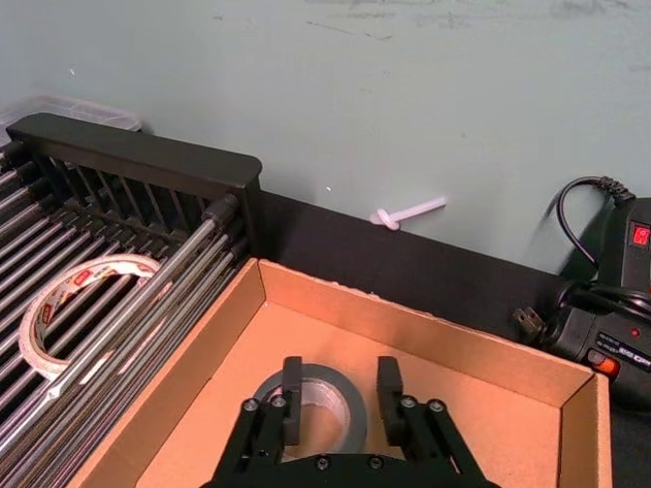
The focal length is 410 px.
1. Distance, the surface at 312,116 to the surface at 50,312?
0.227 metres
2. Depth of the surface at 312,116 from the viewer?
0.311 metres
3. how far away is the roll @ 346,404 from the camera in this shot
0.199 metres
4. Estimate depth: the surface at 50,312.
0.263 metres
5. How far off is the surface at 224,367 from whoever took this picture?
0.247 metres
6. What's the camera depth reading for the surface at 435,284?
0.288 metres
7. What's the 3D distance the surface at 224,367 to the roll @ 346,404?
0.087 metres
